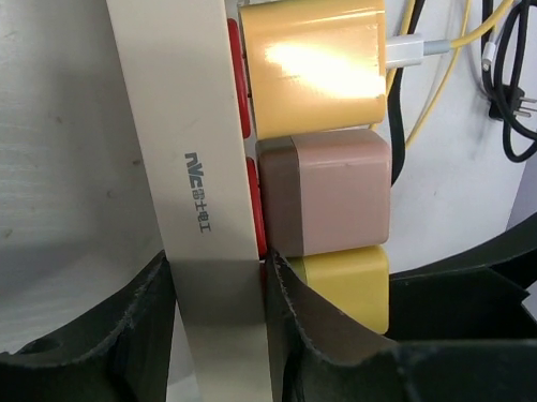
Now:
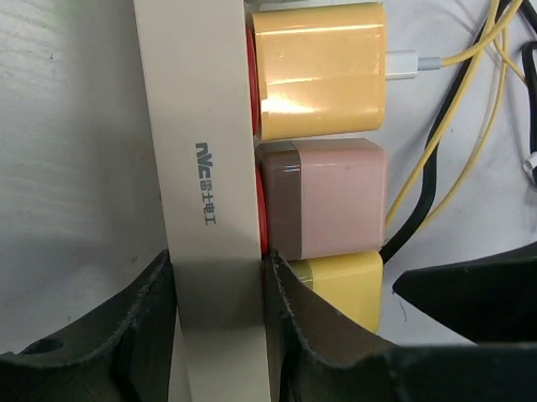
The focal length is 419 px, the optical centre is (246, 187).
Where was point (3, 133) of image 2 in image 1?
out of view
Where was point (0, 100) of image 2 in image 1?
out of view
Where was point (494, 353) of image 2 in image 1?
on the gripper
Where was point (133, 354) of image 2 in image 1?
on the gripper
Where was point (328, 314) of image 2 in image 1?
on the gripper
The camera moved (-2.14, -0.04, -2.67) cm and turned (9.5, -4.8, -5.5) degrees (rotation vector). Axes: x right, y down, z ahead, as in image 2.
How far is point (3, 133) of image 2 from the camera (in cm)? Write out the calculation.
In image 1: out of view, so can't triangulate
Depth by eye ~ 12.8 cm
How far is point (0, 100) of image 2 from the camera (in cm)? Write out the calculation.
In image 1: out of view, so can't triangulate
Depth by eye ~ 12.5 cm
